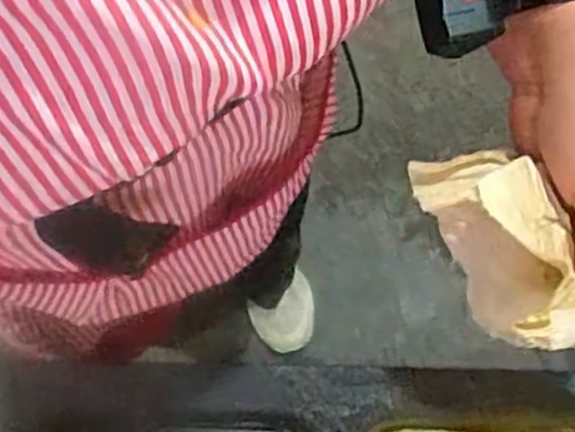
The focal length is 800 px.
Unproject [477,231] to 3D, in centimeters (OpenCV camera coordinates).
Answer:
(9.5, 0.8, 39.7)

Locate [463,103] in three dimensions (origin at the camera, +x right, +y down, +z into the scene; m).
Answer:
(0.293, -0.187, 1.335)

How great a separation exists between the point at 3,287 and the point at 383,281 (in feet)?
3.150

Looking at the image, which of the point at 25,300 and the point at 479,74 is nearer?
the point at 25,300

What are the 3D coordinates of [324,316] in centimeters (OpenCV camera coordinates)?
(5.9, 15.9, 126.2)

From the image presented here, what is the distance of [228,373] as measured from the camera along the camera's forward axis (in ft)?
1.711

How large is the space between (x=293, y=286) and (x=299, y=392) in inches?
29.58

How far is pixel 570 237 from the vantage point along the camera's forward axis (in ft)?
1.266

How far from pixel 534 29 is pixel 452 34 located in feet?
0.148

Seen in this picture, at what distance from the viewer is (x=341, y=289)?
50.93 inches

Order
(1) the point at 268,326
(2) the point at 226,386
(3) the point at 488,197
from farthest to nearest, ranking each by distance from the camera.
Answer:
(1) the point at 268,326, (2) the point at 226,386, (3) the point at 488,197

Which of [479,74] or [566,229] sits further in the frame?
[479,74]

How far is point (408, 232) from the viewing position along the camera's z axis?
1.356 meters

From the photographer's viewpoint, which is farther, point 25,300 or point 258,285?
point 258,285

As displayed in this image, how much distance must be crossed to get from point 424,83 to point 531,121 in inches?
38.80

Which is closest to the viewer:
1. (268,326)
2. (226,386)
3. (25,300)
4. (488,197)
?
(488,197)

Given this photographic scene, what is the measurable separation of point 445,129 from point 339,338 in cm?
39.4

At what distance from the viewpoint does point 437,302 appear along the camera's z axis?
4.258 feet

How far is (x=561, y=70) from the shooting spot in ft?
1.223

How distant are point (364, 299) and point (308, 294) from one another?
0.101 metres

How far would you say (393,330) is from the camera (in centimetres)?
126.9

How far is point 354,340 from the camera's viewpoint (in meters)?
1.256

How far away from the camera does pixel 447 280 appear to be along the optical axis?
4.306 feet
